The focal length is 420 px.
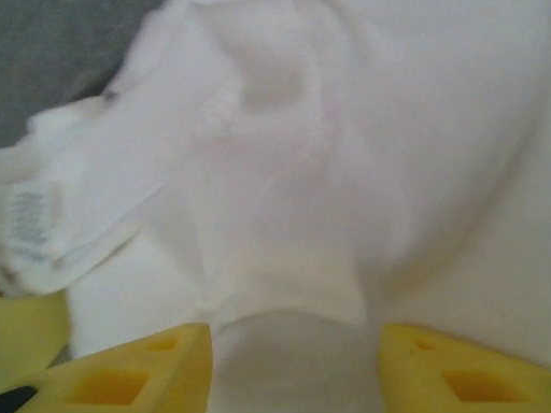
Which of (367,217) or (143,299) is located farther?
(143,299)

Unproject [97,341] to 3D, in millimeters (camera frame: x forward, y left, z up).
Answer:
(119, 49, -37)

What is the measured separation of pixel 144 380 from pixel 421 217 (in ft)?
0.197

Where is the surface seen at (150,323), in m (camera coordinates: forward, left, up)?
(0.111, 0.032, -0.030)

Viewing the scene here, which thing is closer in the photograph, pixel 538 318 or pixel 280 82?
pixel 538 318

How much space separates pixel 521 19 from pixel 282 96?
53 mm

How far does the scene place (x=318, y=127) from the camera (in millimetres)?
96

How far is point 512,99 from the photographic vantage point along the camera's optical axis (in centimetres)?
8.1

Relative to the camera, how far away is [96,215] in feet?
0.386

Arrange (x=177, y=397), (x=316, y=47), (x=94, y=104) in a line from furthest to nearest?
1. (x=94, y=104)
2. (x=316, y=47)
3. (x=177, y=397)

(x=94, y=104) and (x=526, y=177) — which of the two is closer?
(x=526, y=177)

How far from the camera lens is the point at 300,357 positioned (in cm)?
9.7

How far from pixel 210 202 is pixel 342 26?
52 mm

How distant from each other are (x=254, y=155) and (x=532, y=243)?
61mm

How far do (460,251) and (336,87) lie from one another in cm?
4.5

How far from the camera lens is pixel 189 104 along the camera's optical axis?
0.348 feet

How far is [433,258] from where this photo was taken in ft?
0.286

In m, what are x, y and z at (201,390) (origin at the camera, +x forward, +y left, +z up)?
(0.090, 0.015, -0.038)

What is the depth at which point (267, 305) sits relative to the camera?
98 mm

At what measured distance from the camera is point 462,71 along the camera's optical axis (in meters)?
0.085

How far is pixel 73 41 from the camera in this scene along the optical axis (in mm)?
230

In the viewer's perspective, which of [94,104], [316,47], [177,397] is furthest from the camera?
[94,104]

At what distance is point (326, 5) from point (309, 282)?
6.4 cm
